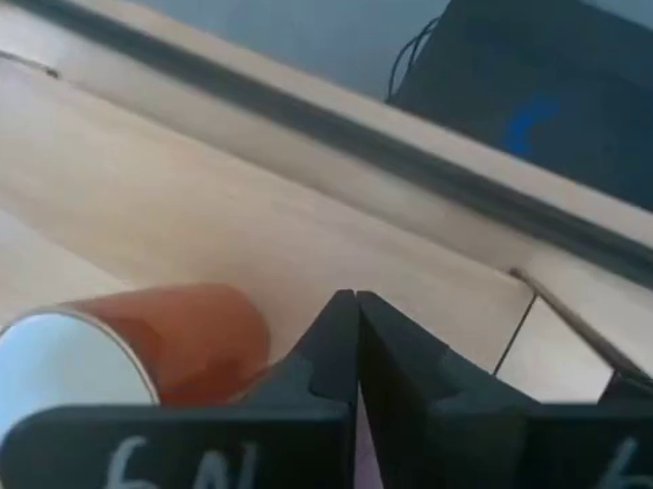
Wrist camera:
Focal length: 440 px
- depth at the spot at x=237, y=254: 27.7 cm
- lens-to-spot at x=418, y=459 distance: 6.3 cm
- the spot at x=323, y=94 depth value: 28.6 cm
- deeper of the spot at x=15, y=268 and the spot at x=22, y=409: The spot at x=15, y=268
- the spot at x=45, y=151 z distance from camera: 31.6 cm
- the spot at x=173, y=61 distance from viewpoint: 31.5 cm
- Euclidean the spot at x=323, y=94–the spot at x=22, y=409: 23.5 cm
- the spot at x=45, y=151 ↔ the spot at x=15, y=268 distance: 9.5 cm
